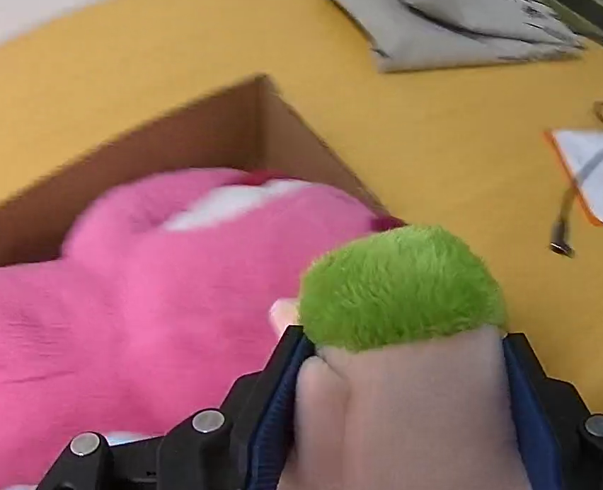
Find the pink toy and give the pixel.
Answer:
(119, 308)

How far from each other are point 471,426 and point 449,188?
26.8 centimetres

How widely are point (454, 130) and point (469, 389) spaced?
325 mm

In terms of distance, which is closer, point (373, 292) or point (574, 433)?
point (574, 433)

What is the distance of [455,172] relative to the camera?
1.119 feet

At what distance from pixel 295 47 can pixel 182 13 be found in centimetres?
18.9

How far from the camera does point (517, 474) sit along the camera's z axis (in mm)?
85

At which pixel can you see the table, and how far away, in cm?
[473, 146], 36.0 cm

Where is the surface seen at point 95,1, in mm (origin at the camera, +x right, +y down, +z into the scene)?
(-346, -362, 551)

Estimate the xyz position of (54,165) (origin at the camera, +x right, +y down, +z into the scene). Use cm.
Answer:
(-23.6, -6.8, 35.7)

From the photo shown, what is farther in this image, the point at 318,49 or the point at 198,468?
the point at 318,49

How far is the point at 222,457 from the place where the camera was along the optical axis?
7.9 centimetres

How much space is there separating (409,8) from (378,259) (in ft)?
1.463

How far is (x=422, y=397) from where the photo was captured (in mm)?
94

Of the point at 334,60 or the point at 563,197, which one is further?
the point at 334,60

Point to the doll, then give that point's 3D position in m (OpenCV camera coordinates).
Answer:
(403, 435), at (0.021, 0.044, 0.091)

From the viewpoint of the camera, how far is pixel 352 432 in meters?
0.094

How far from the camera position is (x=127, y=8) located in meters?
0.534

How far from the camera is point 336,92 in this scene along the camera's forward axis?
1.313 ft

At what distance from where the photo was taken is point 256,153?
0.344m
